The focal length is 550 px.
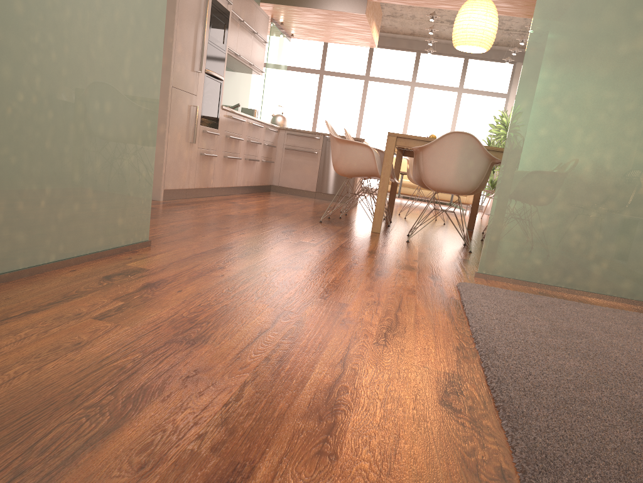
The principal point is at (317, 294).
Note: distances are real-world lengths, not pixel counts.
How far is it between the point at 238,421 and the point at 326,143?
6.99 m

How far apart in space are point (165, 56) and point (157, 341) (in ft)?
11.8

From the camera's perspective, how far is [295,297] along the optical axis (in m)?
2.05

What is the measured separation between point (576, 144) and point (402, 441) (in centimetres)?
244

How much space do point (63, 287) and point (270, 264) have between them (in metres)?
1.05

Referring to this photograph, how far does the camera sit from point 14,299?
5.07 feet

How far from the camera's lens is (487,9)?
511cm

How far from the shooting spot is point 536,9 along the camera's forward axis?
9.21 ft

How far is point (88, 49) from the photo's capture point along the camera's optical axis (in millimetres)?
1897

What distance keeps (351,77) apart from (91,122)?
1120cm

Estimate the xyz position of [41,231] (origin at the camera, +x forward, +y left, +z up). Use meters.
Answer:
(1.83, 0.91, 0.21)

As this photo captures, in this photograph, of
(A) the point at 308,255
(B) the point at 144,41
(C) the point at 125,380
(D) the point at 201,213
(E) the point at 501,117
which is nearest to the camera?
(C) the point at 125,380

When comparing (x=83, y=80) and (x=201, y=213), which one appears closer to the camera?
(x=83, y=80)

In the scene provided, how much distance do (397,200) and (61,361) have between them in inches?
400

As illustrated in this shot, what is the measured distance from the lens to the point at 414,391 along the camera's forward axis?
1.32 meters

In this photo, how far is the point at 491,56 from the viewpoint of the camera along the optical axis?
1164 centimetres

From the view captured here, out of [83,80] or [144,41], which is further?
[144,41]

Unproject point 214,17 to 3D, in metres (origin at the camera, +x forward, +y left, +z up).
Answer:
(4.94, 0.92, 2.47)

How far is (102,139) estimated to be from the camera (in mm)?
2074

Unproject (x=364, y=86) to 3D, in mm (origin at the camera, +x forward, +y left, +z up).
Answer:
(12245, -1043, 4609)

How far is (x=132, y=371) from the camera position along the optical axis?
1193 millimetres

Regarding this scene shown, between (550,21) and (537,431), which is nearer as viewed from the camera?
(537,431)

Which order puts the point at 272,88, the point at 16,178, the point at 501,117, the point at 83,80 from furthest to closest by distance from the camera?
the point at 501,117 > the point at 272,88 > the point at 83,80 > the point at 16,178
